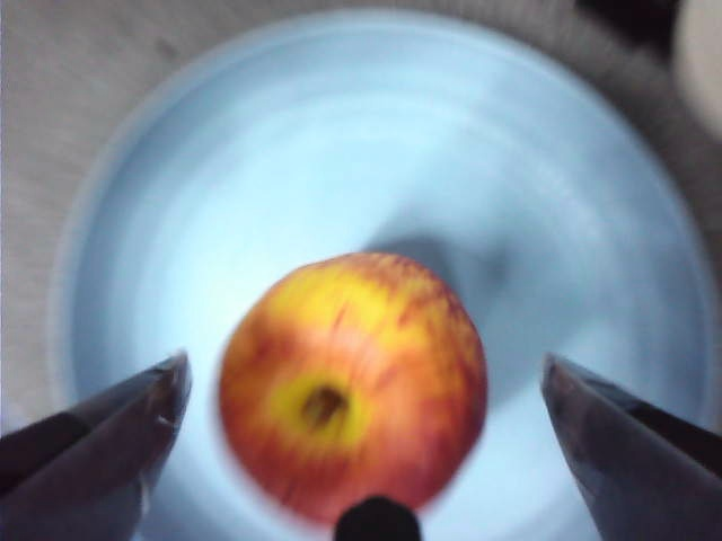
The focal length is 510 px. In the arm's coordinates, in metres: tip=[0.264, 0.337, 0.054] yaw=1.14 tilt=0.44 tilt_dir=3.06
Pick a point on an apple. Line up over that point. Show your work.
Apple: at (352, 386)
Going straight down, the gripper lands at: (369, 367)
Gap right in the picture ≈ 0.001 m
Gap up in the picture ≈ 0.000 m
Picture right, in the arm's axes = (cos(yaw), sin(yaw)) = (cos(1.14), sin(1.14)) = (0.418, 0.909)
Picture up, in the arm's axes = (-sin(yaw), cos(yaw)) = (-0.909, 0.418)
Move = gap right * picture right + gap up * picture up = 0.001 * (0.418, 0.909) + 0.000 * (-0.909, 0.418) = (0.000, 0.001) m
Goal = tip + move = (0.264, 0.337) + (0.000, 0.001) = (0.264, 0.338) m
Length of the move = sqrt(0.000^2 + 0.001^2) = 0.001 m
Already lined up (within 0.02 m)? 0.001 < 0.02, so yes
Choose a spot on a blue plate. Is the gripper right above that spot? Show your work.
Blue plate: at (420, 135)
Going straight down, the gripper lands at: (369, 367)
Gap right in the picture ≈ 0.011 m
Gap up in the picture ≈ 0.070 m
Picture right, in the arm's axes = (cos(yaw), sin(yaw)) = (cos(1.14), sin(1.14)) = (0.418, 0.909)
Picture up, in the arm's axes = (-sin(yaw), cos(yaw)) = (-0.909, 0.418)
Move = gap right * picture right + gap up * picture up = 0.011 * (0.418, 0.909) + 0.070 * (-0.909, 0.418) = (-0.059, 0.039) m
Goal = tip + move = (0.264, 0.337) + (-0.059, 0.039) = (0.205, 0.376) m
Length of the move = sqrt((-0.059)^2 + 0.039^2) = 0.071 m
Lined up (within 0.02 m)? 0.071 >= 0.02, so no
